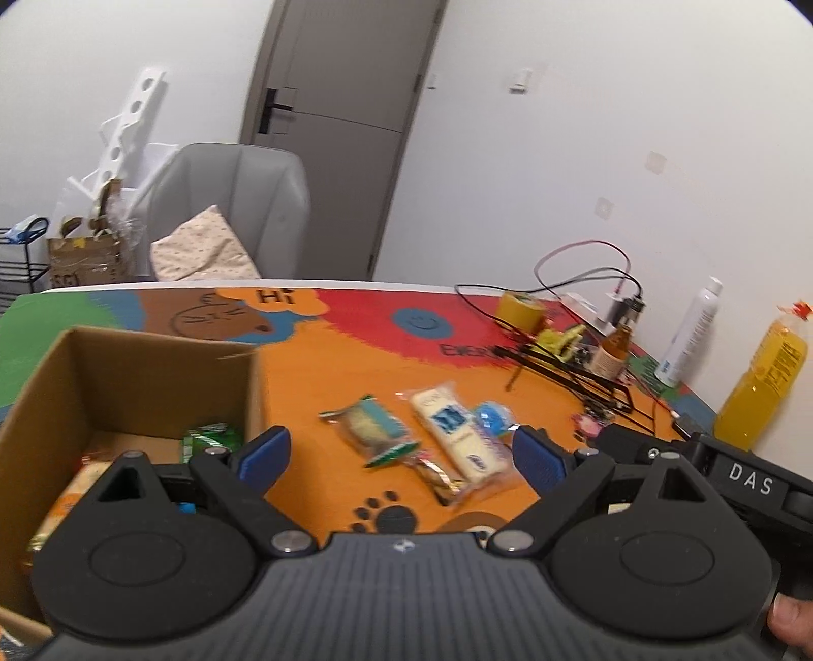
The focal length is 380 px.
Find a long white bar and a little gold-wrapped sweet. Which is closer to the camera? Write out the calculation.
Long white bar: at (458, 432), depth ≈ 34.4 cm
Little gold-wrapped sweet: at (441, 478), depth ≈ 30.4 cm
Comparison: 30.4 < 34.4
Closer to the camera: little gold-wrapped sweet
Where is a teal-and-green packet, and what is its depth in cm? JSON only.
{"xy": [374, 427], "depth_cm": 32.9}
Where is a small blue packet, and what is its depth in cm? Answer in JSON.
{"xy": [492, 417], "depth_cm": 37.5}
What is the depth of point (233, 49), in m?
1.278
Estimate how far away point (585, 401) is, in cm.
48.6
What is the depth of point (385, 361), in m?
0.463
